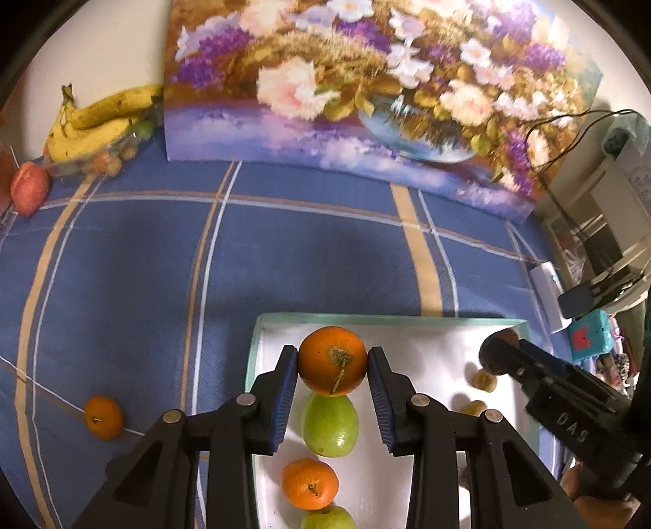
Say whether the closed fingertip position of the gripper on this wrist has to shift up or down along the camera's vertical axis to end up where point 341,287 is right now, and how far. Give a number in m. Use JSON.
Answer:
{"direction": "up", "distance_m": 0.033}

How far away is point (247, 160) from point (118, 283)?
0.657 ft

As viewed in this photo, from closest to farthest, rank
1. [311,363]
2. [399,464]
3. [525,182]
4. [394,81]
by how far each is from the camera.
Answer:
[311,363] → [399,464] → [394,81] → [525,182]

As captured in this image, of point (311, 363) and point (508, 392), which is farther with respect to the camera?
point (508, 392)

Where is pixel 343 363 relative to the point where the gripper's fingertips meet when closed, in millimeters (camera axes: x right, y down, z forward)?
(7, -1, -24)

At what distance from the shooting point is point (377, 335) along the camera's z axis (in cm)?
20.5

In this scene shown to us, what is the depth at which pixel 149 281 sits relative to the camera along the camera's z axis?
0.177 meters

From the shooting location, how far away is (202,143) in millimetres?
234

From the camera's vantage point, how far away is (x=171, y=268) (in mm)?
187

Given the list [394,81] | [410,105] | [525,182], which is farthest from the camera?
[525,182]

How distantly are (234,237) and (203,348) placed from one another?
10.3 cm

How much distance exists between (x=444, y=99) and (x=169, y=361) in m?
0.382

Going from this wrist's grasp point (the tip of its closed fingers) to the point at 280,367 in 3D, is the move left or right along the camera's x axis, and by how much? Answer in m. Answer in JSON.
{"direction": "left", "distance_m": 0.020}

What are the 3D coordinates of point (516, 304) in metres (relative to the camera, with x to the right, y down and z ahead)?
(0.260, 0.025, 0.276)

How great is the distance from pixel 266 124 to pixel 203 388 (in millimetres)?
268

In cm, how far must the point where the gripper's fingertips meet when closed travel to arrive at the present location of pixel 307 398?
5.6

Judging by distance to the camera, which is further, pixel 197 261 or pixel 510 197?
pixel 510 197

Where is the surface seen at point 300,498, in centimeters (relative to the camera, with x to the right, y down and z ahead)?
(-1.9, 13.5, 11.6)

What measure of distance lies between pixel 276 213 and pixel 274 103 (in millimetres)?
127

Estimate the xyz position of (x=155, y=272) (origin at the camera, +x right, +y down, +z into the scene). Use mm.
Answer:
(-153, -12, 182)

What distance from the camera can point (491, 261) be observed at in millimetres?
295

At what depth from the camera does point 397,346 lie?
0.682ft

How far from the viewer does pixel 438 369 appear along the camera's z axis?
0.209 meters

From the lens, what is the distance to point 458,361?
21.7cm

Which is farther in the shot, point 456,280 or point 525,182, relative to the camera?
point 525,182

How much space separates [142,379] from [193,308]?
7.4 centimetres

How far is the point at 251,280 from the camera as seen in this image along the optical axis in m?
0.202
